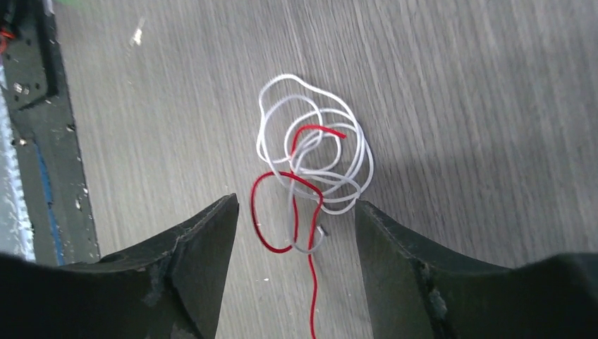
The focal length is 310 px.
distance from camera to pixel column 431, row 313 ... 6.4 cm
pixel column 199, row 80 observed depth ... 20.3 cm
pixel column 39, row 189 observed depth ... 30.0 cm
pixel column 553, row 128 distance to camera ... 12.3 cm
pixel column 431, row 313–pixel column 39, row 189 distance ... 37.2 cm
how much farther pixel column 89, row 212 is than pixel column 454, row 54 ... 13.4 cm
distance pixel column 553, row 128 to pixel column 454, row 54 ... 5.0 cm
